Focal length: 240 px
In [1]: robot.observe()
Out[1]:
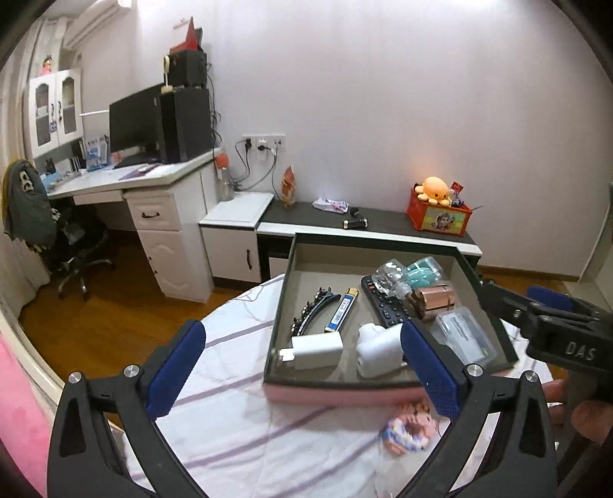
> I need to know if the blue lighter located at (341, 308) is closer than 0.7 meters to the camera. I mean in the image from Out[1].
yes
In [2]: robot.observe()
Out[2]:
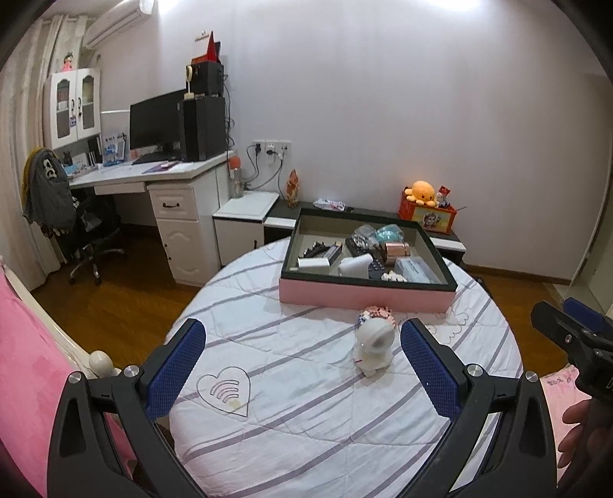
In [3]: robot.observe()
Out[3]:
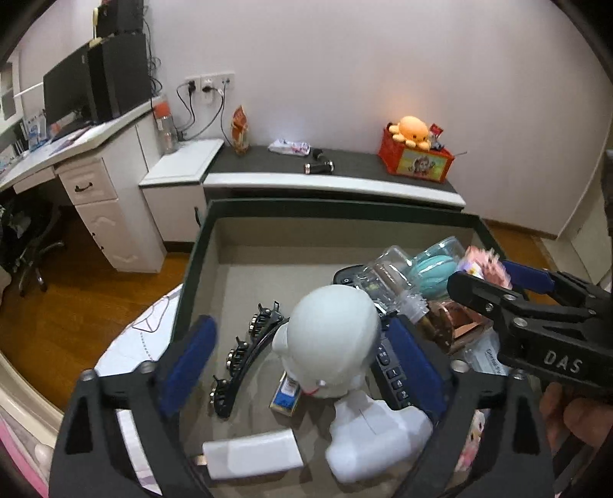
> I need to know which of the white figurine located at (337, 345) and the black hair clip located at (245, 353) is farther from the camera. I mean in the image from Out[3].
The black hair clip, I'd say.
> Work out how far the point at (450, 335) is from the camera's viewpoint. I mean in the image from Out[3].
Approximately 0.13 meters.
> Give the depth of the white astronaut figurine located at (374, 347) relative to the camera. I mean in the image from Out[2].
I'd say 0.24 meters.
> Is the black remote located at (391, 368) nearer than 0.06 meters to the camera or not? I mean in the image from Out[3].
no
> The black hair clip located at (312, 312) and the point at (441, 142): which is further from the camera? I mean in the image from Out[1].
The point at (441, 142) is deeper.
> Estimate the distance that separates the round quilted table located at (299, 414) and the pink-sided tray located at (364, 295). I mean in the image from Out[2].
Best guess: 0.19 meters.
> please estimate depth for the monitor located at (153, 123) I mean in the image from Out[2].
It's roughly 1.18 meters from the lens.
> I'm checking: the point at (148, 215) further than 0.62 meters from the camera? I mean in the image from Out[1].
yes
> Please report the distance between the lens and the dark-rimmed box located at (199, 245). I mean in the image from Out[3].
That's 0.16 meters.
